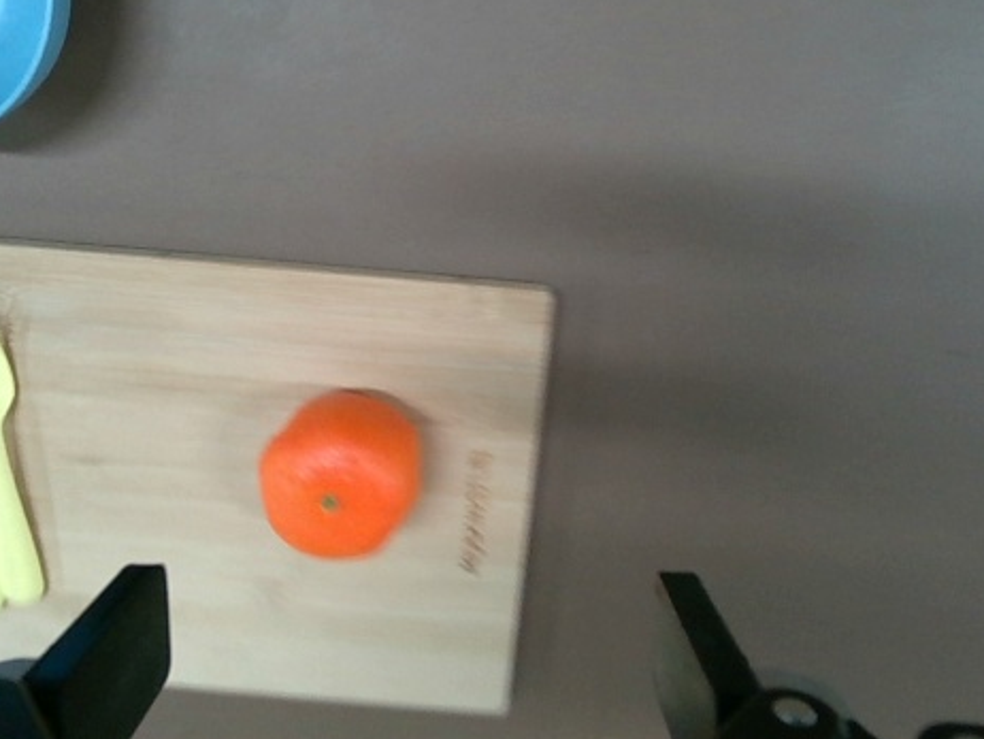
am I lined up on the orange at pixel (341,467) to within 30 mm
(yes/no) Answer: No
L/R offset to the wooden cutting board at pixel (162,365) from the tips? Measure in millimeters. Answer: 137 left
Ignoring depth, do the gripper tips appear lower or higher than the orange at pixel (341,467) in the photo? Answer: Lower
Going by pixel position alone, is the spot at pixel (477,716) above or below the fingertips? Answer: Below
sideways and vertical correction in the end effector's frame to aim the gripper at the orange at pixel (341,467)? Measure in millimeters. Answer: 43 left, then 24 down
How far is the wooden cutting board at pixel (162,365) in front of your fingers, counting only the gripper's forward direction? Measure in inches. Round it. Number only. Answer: 9
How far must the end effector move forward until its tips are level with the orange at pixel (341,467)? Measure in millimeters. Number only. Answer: 189
